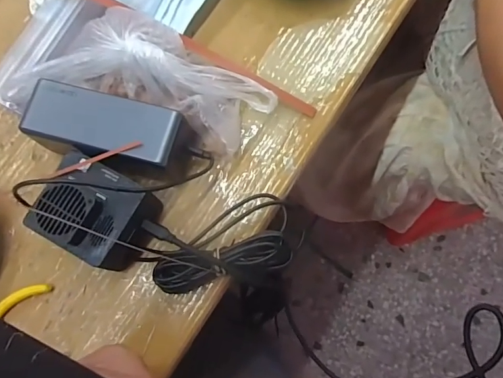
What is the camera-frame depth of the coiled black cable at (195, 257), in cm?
33.2
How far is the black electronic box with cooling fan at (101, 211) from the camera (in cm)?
33.0
